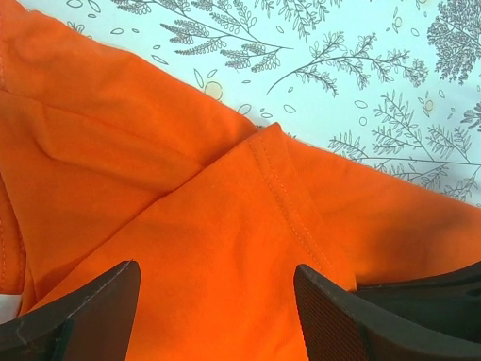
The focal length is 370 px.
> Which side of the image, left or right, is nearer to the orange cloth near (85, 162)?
Left
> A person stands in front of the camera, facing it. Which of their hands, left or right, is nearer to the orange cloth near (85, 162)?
Right
